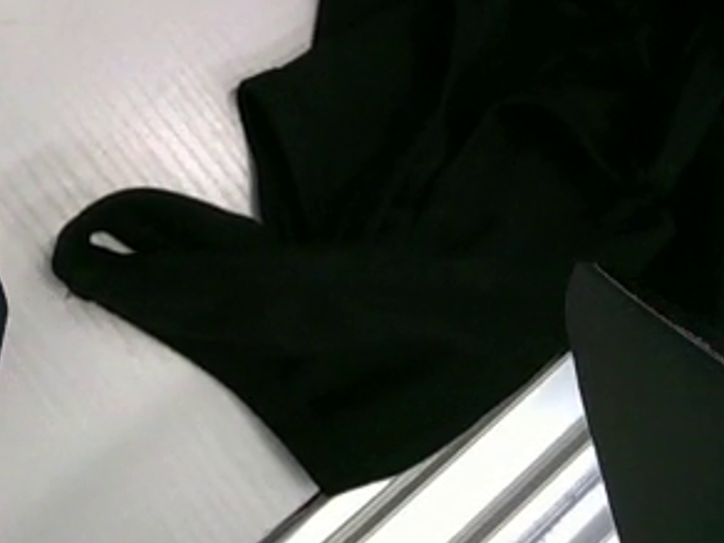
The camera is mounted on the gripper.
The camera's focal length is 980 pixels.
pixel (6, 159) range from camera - 30.8 cm
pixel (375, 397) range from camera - 32.8 cm
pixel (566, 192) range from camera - 35.0 cm
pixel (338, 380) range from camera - 32.6 cm
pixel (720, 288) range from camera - 36.2 cm
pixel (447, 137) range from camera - 34.3 cm
